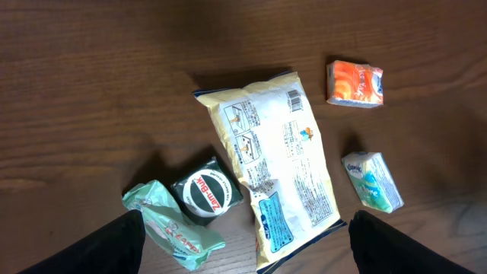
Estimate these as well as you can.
(1) For the cream snack packet @ <262, 118> and the small orange packet @ <354, 78>, which is farther from the gripper's fingertips?
A. the cream snack packet
B. the small orange packet
Solution: B
(2) In this photo, is the printed barcode on the left or the right side of the gripper?
A. left
B. right
Solution: B
(3) do the fingertips overshoot the printed barcode when the gripper goes 41 centimetres forward?
A. Yes
B. No
Solution: A
